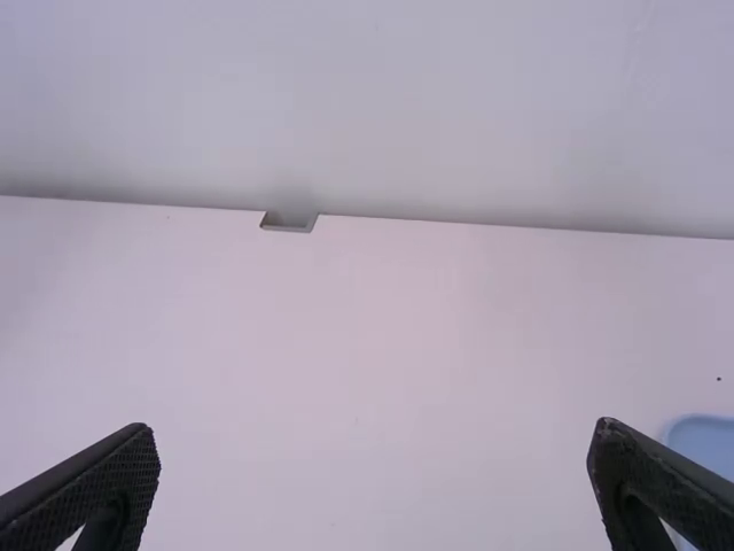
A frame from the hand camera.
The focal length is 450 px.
Let me know the depth of the surface at 664,43.
0.345 metres
How long would a straight line from the surface at 392,56 to the surface at 664,43 be?
0.214 metres
The surface at 650,203 nearer to the lens than the surface at 163,498? Return a boolean.
false
Find how much deeper the surface at 392,56 is than the surface at 490,504 in this image.
0.083 metres
For this image, determine the depth of the surface at 666,309.
0.399 metres
